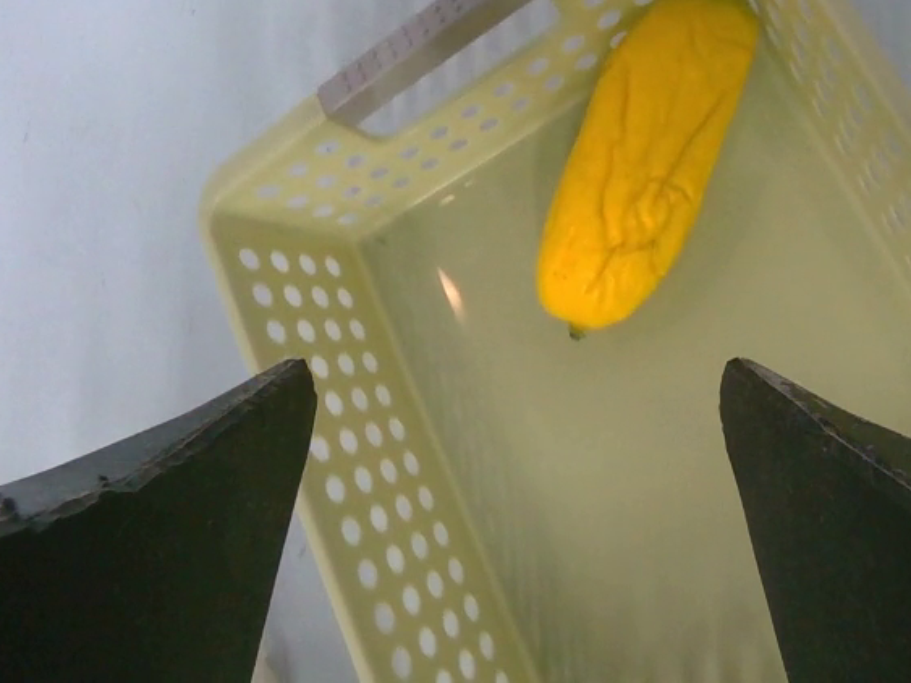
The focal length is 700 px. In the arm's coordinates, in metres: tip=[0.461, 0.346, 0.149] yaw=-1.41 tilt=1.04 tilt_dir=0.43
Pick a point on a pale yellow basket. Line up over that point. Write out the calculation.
Pale yellow basket: pixel (525, 517)
Spot straight below the gripper: (653, 372)
Gap right in the picture ≈ -0.053 m
Gap up in the picture ≈ -0.058 m
Picture right, in the arm's axes = (cos(yaw), sin(yaw)) = (cos(-1.41), sin(-1.41)) = (0.160, -0.987)
Picture up, in the arm's axes = (-sin(yaw), cos(yaw)) = (0.987, 0.160)
Move = gap right × picture right + gap up × picture up = -0.053 × (0.160, -0.987) + (-0.058) × (0.987, 0.160) = (-0.066, 0.043) m
New position = tip + move = (0.461, 0.346) + (-0.066, 0.043) = (0.395, 0.389) m
Distance to move = √((-0.066)² + 0.043²) = 0.079 m
Lined up to begin with (within 0.02 m)? 0.079 ≥ 0.02, so no
